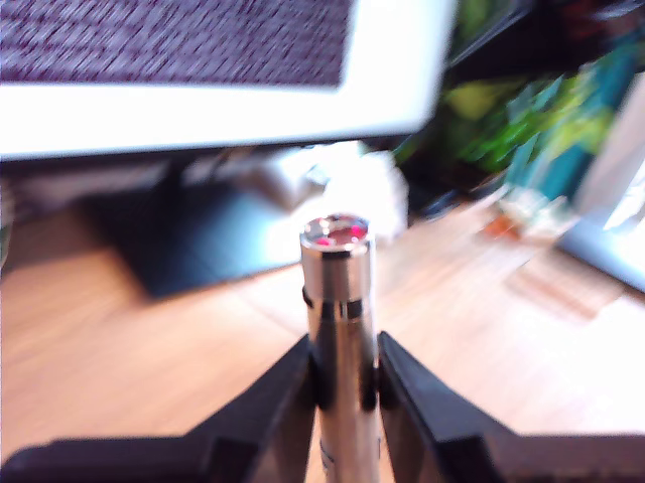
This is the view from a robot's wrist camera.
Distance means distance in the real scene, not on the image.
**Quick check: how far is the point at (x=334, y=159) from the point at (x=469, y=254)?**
~6.4 in

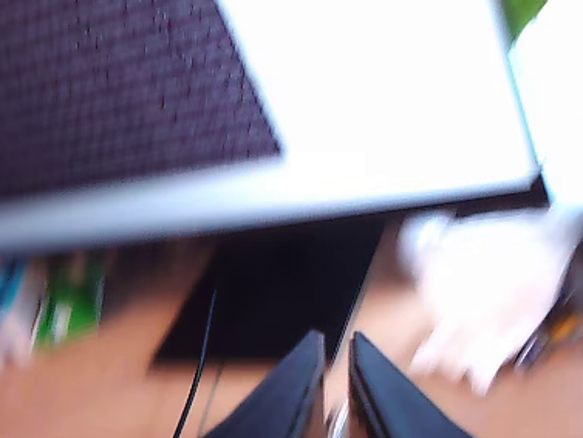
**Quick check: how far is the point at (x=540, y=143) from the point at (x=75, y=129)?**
~12.8 in

